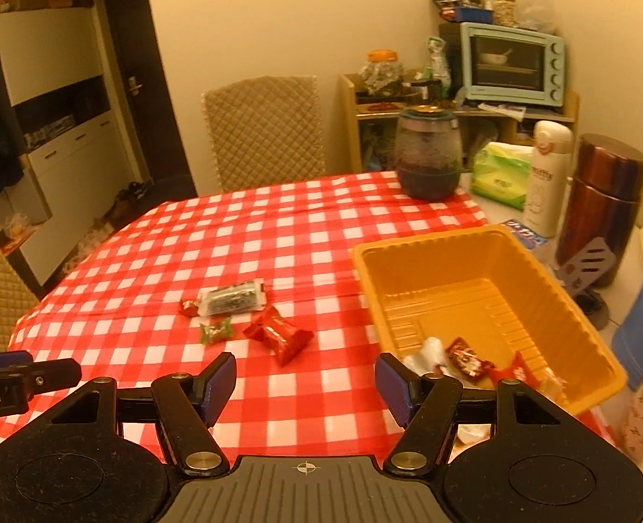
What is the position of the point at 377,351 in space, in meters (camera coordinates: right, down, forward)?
(0.059, 0.095, 0.357)

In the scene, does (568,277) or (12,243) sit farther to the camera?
(12,243)

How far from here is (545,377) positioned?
289 millimetres

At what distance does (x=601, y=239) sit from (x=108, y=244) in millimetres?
848

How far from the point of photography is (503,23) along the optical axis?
0.896 meters

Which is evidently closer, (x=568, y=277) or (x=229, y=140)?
(x=568, y=277)

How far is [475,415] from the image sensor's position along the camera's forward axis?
7.9 cm

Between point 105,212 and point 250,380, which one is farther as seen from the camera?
point 105,212

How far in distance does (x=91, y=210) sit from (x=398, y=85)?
2.363m

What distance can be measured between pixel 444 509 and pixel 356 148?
1.178 metres

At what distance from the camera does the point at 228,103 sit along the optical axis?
1135 mm

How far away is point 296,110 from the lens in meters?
1.172

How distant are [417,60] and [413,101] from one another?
1.024 feet

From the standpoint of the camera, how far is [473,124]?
3.788 feet

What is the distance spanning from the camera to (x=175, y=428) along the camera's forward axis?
6.4 cm

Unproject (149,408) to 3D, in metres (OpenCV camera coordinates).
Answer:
(-0.045, 0.038, 0.077)

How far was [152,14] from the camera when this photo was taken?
3.525 ft

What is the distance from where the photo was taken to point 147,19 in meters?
2.214

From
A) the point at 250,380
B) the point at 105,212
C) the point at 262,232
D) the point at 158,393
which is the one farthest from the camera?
the point at 105,212

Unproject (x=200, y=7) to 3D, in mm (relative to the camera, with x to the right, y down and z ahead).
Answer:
(-479, -1046, 1086)

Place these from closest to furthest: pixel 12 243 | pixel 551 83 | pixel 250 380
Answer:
pixel 250 380, pixel 551 83, pixel 12 243

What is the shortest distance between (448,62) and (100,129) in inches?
104.90

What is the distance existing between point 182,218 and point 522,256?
614 mm
